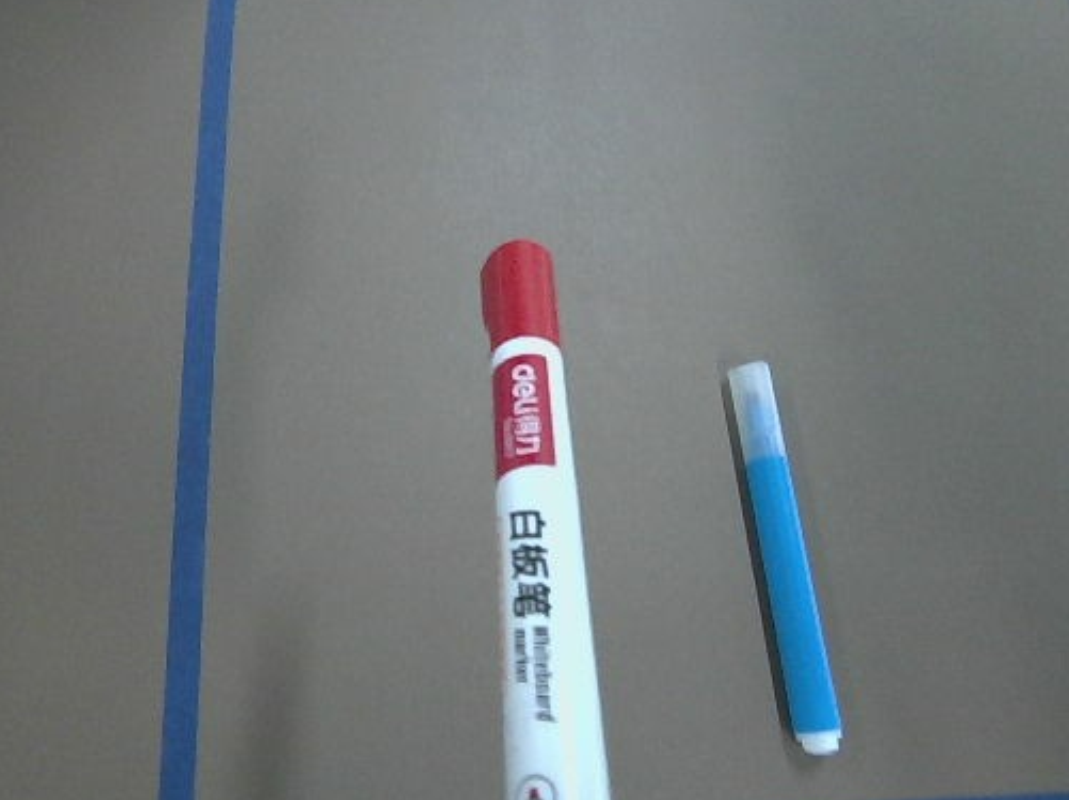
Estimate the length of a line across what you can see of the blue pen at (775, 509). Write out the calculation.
Real span ≈ 13.2 cm
Opposite edges: (748, 366), (822, 753)
Span in pixels = sqrt((822 - 748)^2 + (753 - 366)^2) = 394 px
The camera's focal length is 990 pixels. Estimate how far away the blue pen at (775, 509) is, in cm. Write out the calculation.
Depth = focal length * real span / span in pixels = 990 * 13.2 / 394 = 33.2 cm
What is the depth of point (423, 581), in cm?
30.9
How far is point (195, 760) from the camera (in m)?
0.277
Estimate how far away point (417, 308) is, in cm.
34.5
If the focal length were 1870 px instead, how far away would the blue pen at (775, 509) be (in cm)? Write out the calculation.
Depth = focal length * real span / span in pixels = 1870 * 13.2 / 394 = 62.6 cm
